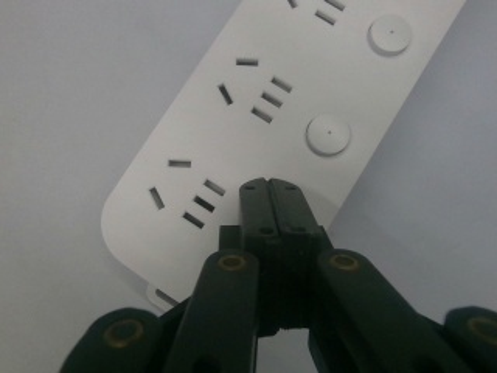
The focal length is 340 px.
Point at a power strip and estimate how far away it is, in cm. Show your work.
Position in the image: (274, 117)
Edge pixels: (191, 73), (354, 184)
Apparent size = √((354 − 191)² + (184 − 73)²) = 197 px
Actual size ≈ 6.6 cm
Depth = focal length × actual size / apparent size = 340 × 6.6 / 197 = 11.4 cm
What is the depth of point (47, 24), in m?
0.150
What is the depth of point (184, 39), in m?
0.149
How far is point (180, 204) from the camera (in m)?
0.111
